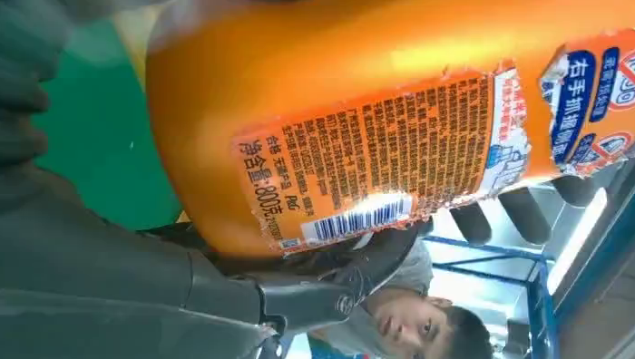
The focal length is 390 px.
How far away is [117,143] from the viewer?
0.363 metres

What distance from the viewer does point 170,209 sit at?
45.7 centimetres

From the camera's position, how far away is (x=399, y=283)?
2.741ft

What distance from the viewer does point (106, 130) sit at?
0.347 metres

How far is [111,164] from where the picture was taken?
360 mm
